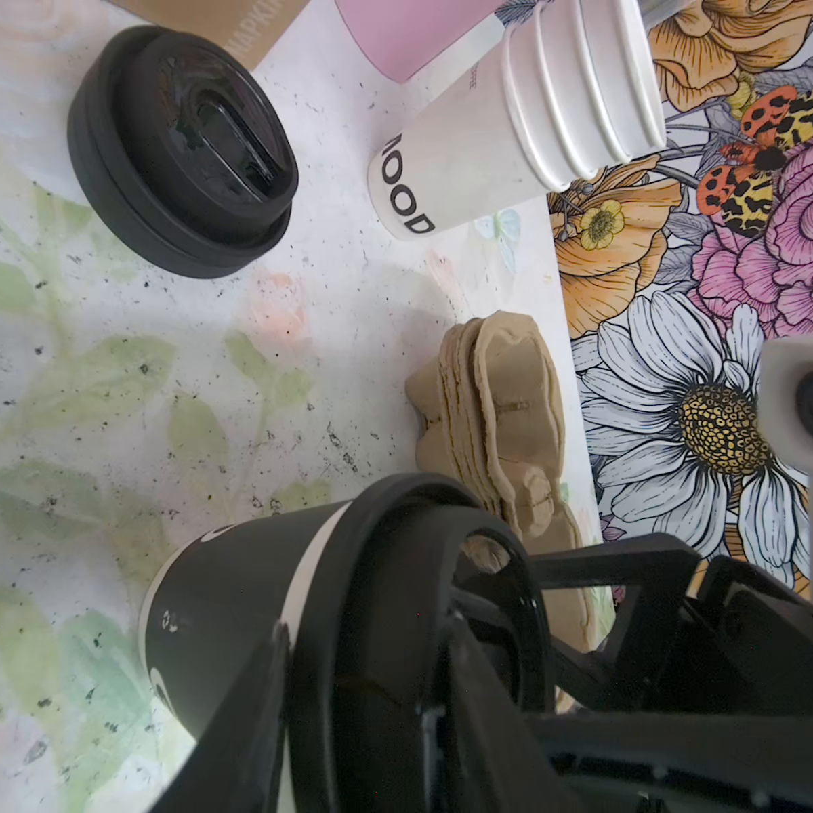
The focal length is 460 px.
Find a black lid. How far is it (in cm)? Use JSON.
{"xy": [181, 150], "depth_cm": 16.4}
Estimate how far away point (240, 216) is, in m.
0.179
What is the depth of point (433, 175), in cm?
27.8
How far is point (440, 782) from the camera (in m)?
0.077
